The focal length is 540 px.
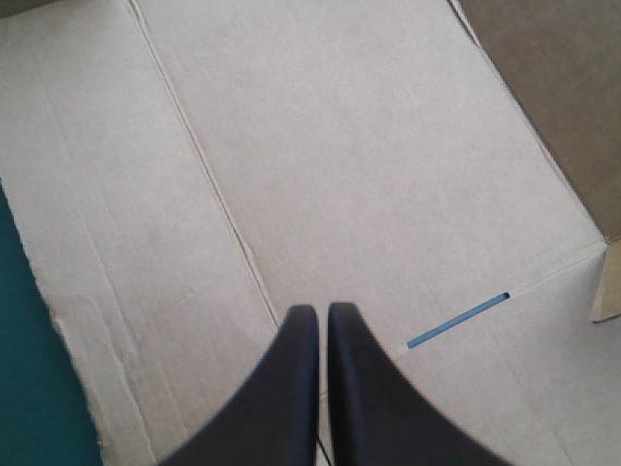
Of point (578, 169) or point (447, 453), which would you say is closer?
point (447, 453)

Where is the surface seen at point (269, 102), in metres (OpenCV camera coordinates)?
(-0.024, -0.077, 0.314)

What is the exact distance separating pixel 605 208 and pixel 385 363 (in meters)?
0.256

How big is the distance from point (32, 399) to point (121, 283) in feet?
0.233

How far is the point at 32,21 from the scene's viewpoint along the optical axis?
0.328 meters

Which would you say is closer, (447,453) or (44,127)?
(447,453)

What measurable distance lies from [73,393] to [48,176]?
119 millimetres

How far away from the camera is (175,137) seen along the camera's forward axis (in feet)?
1.021

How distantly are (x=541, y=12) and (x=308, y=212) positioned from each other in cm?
18.1

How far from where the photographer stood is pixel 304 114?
31.2 centimetres

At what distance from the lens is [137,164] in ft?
1.012

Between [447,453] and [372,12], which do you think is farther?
[372,12]

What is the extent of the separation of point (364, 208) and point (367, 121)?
5.2 centimetres

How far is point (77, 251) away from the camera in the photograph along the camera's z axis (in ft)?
0.982

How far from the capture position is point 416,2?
1.057 feet

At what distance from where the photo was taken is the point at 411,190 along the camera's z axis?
0.991 ft

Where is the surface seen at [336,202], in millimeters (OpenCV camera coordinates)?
(14, -17, 302)

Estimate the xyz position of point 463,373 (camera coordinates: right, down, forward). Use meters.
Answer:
(0.079, 0.072, 0.284)

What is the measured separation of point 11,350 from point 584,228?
12.27 inches

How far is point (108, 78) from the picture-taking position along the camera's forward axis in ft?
1.048

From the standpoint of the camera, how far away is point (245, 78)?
0.317m
